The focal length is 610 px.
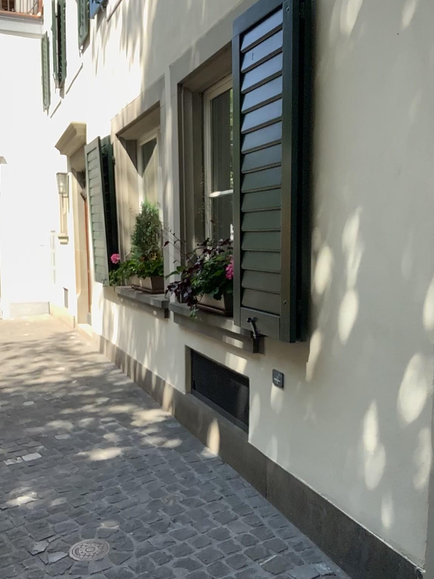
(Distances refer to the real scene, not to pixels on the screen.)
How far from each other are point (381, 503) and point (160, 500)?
1335 mm

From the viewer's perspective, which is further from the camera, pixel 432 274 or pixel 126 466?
pixel 126 466

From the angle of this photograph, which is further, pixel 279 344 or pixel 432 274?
pixel 279 344

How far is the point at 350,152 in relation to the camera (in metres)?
2.36

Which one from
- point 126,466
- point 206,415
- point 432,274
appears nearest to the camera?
point 432,274

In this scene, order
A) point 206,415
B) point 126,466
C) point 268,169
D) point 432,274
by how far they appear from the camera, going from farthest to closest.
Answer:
point 206,415
point 126,466
point 268,169
point 432,274

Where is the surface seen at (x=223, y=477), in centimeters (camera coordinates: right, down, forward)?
(4, 107, 343)

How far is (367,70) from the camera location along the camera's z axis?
7.35ft

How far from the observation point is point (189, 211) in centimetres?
440

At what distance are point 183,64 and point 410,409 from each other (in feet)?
9.53

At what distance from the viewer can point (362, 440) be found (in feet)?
7.69

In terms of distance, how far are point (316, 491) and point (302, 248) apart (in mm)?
1085

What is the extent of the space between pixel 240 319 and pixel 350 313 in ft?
3.25

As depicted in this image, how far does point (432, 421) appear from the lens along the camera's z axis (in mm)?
2006

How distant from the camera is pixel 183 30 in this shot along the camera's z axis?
13.3 ft

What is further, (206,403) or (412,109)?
(206,403)

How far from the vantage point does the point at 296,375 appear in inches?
110

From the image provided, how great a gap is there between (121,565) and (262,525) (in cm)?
69

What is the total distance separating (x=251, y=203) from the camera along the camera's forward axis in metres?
2.90

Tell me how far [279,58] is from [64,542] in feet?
7.85

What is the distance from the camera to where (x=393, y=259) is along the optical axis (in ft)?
7.04

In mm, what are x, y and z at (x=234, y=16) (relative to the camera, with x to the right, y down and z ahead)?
(94, -1459, 3268)

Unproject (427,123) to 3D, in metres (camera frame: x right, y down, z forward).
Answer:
(0.67, -0.53, 1.95)
